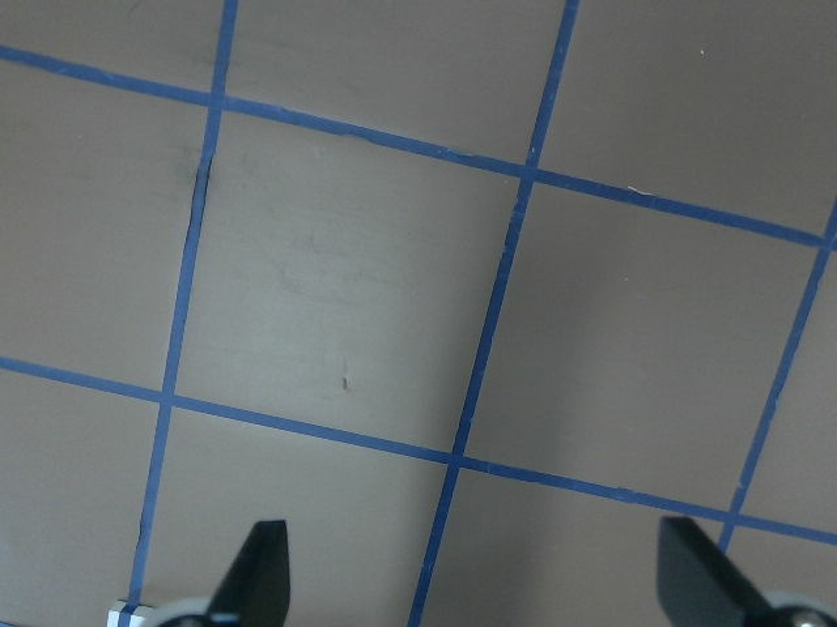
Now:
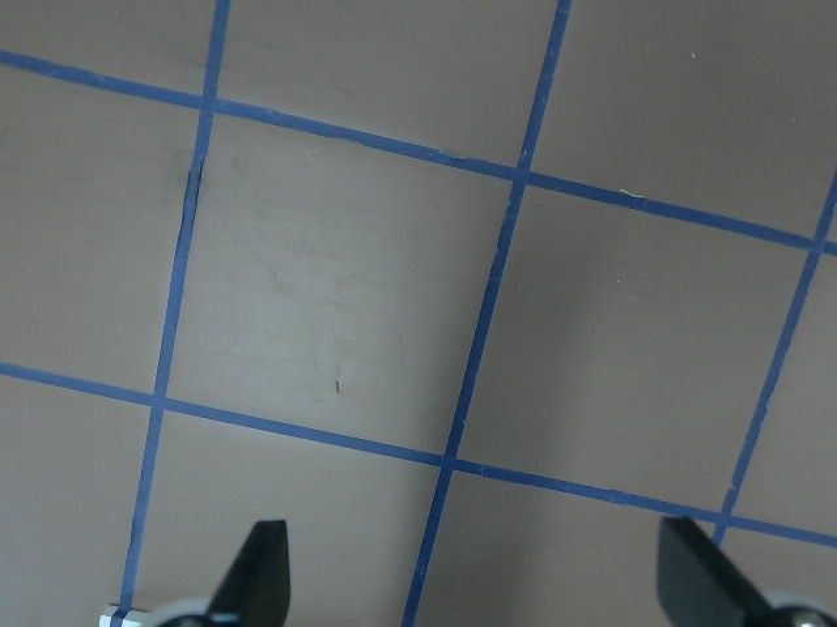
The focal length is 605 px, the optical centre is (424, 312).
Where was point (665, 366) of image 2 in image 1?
[673, 364]
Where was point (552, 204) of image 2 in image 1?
[560, 201]
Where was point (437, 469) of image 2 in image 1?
[444, 467]
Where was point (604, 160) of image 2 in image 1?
[613, 157]
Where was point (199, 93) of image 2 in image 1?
[207, 90]
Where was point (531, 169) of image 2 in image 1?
[539, 166]
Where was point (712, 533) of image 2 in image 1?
[717, 532]
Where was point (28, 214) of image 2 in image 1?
[37, 212]
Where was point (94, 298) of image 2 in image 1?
[103, 295]
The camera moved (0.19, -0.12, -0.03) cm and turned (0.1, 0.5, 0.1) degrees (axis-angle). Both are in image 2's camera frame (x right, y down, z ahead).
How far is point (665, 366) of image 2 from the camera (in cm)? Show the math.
Same point in image 1: (673, 364)
Lens distortion: small
Without the rotation = (673, 364) rotated by (-0.1, -0.5, -0.1) degrees = (667, 364)
Disparity in x = 667 - 665 = 2 px, too small to triangulate
Depth ≈ 48.8 cm
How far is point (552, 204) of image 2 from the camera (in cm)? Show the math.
Same point in image 1: (560, 201)
Lens distortion: small
Without the rotation = (560, 201) rotated by (-0.1, -0.5, -0.1) degrees = (554, 202)
Disparity in x = 554 - 552 = 2 px, too small to triangulate
Depth ≈ 46.5 cm
